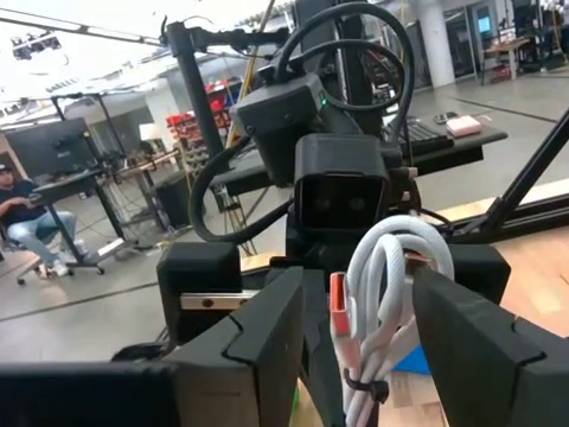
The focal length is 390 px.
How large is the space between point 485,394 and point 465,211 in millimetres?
690

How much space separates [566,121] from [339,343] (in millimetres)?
537

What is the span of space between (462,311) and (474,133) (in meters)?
0.972

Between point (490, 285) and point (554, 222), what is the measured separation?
17.47 inches

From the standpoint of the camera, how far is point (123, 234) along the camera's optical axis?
13.120ft

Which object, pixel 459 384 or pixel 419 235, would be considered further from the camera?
pixel 419 235

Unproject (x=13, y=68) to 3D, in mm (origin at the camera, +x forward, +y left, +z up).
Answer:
(3979, 2588, 1398)

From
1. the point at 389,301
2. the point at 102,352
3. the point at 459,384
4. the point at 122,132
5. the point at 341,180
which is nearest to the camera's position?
the point at 459,384

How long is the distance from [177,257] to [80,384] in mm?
167

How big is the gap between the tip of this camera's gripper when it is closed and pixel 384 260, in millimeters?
10

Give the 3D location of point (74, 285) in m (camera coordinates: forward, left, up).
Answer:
(3.773, 1.941, -0.669)

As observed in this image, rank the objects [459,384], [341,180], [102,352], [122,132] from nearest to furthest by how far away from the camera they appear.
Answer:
[459,384], [341,180], [102,352], [122,132]

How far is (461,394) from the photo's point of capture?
73mm

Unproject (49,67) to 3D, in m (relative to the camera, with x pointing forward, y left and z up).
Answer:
(3.981, 2.269, 1.423)

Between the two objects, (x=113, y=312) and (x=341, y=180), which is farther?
(x=113, y=312)

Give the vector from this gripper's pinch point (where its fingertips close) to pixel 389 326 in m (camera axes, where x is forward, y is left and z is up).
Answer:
(0.000, -0.008, -0.013)

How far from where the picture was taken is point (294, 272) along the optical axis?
102mm

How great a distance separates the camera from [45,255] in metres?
3.839

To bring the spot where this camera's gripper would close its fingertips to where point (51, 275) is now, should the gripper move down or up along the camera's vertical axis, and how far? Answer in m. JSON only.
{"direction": "down", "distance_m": 0.629}

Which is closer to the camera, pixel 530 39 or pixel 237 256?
pixel 237 256

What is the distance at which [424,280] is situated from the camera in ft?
0.307

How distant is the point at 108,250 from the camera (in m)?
3.914

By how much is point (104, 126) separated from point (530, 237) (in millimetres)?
4334

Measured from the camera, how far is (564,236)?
505mm

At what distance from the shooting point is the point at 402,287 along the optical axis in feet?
0.346

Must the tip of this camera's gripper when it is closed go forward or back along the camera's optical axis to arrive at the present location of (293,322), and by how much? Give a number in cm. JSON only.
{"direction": "back", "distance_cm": 2.5}

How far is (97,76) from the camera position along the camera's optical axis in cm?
418.8
